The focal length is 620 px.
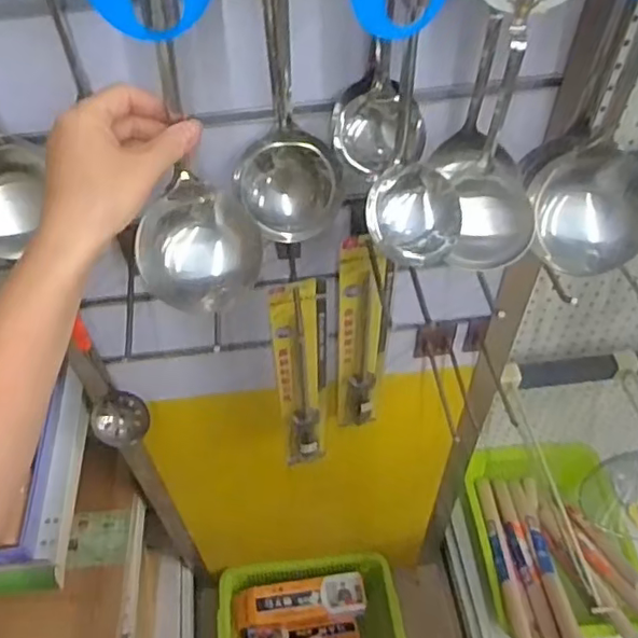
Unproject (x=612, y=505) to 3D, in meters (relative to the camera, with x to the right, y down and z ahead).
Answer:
(0.595, 0.381, 1.294)

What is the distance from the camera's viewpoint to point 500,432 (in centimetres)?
131.6

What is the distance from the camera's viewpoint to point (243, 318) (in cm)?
72.3

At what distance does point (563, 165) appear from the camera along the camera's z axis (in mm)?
480

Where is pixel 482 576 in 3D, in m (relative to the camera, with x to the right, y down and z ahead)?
(0.322, 0.511, 1.242)

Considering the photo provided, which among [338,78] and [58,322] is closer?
[58,322]

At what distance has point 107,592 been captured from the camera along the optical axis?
3.123 feet

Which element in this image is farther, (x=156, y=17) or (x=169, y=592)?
(x=169, y=592)

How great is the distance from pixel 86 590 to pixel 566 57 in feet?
3.14

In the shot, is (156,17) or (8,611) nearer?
(156,17)

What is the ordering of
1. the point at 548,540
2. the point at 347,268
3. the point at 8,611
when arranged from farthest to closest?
the point at 548,540 > the point at 8,611 > the point at 347,268

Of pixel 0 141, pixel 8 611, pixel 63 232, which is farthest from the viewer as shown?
pixel 8 611

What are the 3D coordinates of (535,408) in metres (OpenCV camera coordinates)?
(0.424, 0.178, 1.250)

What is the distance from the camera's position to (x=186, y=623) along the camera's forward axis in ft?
4.26

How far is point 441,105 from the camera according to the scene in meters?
0.54

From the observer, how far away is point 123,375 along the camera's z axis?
751 millimetres

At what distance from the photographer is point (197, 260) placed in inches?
17.84

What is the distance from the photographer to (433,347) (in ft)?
2.56

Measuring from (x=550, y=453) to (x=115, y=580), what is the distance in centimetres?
88.9

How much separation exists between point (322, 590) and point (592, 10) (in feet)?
3.84

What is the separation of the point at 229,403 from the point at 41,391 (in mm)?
910

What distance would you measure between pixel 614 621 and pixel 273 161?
3.476ft

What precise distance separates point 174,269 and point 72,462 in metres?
0.43
